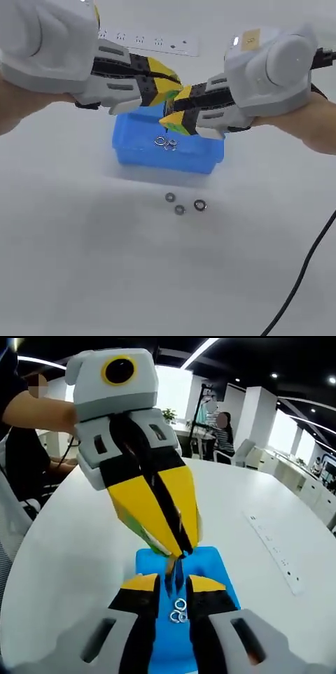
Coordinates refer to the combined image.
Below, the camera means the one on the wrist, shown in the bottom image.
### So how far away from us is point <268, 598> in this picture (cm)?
Approximately 18.4 centimeters.

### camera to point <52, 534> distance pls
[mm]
Approximately 237 millimeters.

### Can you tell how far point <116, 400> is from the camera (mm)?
Approximately 97 millimeters.

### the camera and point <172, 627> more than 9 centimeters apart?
Yes.

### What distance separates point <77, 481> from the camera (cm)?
Approximately 41.5 centimeters.

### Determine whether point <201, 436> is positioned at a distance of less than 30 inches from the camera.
No.

